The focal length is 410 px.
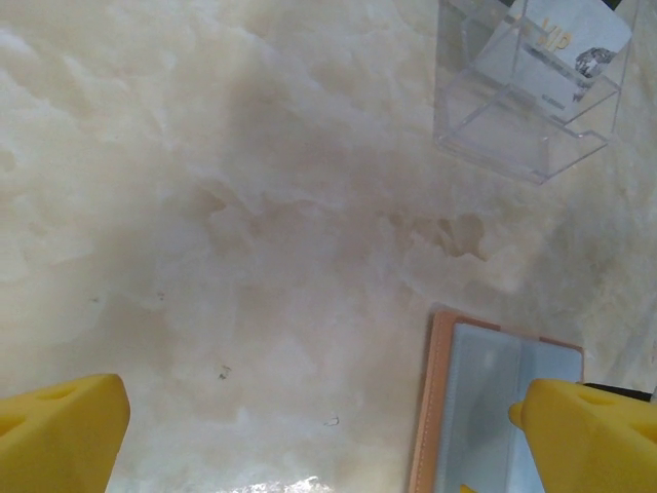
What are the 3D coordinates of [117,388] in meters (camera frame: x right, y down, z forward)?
(-0.046, 0.031, 0.091)

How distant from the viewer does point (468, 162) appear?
243mm

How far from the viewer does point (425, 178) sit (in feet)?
0.729

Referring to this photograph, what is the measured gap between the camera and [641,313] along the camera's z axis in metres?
0.353

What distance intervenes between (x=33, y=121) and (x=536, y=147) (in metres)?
0.279

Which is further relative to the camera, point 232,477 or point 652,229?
point 652,229

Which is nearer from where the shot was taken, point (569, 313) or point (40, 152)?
point (40, 152)

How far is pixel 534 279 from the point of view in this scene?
10.64 inches

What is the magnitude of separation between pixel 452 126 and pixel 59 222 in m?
0.203

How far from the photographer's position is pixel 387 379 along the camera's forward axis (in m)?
0.199

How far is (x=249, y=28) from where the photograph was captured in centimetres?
17.3

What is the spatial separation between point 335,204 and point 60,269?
0.113 metres

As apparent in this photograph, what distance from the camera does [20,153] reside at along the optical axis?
12.7 centimetres

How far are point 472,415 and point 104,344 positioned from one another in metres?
0.183

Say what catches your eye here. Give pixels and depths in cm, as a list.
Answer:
- table [258,205]: 16.9 cm

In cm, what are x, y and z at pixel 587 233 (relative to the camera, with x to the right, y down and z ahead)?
(20.8, -1.3, 31.3)

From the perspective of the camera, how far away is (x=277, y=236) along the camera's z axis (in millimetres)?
173

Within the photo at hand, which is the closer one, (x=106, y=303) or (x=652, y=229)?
(x=106, y=303)
